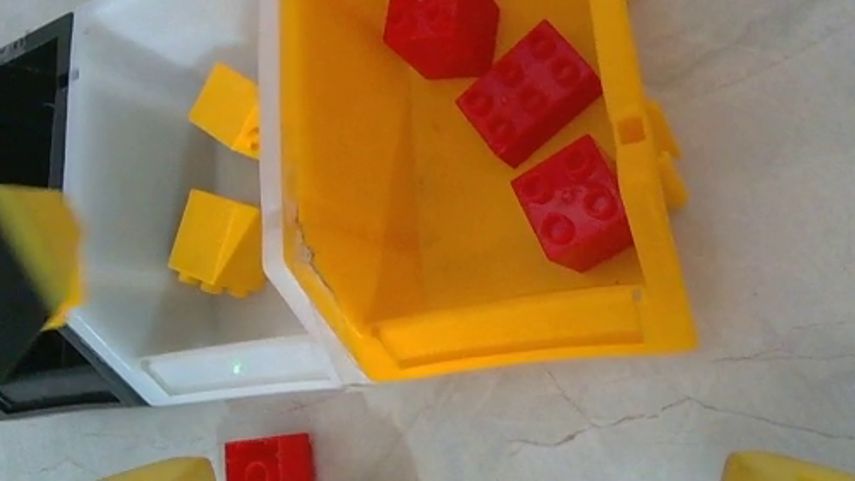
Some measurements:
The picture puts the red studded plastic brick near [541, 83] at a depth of 257 millimetres.
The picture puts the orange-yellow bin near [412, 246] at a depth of 286 millimetres.
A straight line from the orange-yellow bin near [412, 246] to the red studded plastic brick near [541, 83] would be 86 millimetres long.
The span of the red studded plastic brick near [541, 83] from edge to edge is 47 millimetres.
